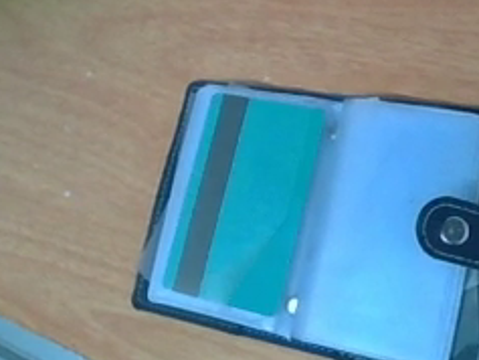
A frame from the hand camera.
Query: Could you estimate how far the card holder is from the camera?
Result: 12.1 inches
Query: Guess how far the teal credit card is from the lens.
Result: 13.0 inches
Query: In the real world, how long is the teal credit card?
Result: 3.3 inches
